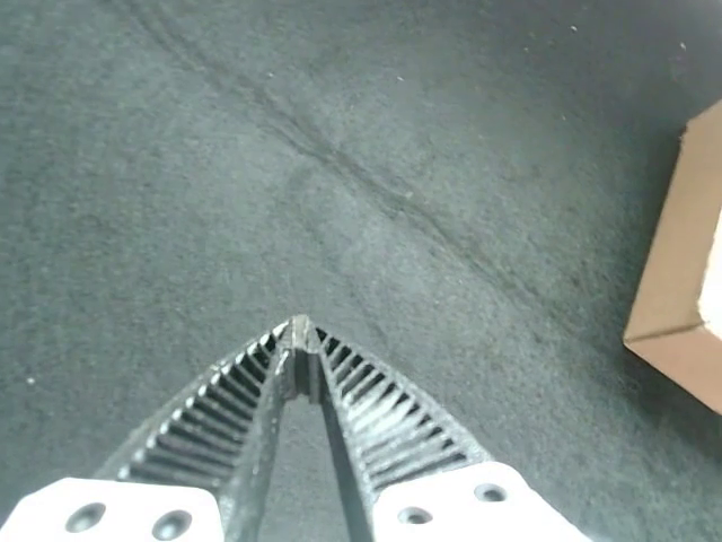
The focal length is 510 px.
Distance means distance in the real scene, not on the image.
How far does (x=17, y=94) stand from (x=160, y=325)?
0.088m

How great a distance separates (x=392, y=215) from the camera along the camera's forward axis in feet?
0.633

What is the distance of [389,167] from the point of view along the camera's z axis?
0.200 m

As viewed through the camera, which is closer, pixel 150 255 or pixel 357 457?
pixel 357 457

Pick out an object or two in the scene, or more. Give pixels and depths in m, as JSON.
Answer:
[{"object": "mat", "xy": [340, 169], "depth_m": 0.192}, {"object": "black counter", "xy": [340, 203], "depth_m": 0.187}]

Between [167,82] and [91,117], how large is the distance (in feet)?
0.095

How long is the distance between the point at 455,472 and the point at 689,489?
0.168 meters

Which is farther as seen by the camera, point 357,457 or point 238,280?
point 238,280

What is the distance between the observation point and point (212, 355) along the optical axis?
0.505 feet

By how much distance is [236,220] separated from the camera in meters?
0.171

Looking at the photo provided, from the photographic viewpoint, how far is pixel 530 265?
0.207 meters

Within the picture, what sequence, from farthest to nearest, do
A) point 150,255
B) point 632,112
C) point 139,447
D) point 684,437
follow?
point 632,112
point 684,437
point 150,255
point 139,447

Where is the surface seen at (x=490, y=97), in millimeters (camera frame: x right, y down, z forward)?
(63, -75, 233)

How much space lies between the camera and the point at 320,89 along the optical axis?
0.664 ft

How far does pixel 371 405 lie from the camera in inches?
3.93

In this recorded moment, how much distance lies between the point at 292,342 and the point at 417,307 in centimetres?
7.4

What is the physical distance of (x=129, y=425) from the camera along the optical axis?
141 mm

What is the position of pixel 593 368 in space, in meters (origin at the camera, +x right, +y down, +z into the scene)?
(0.094, 0.040, 0.199)
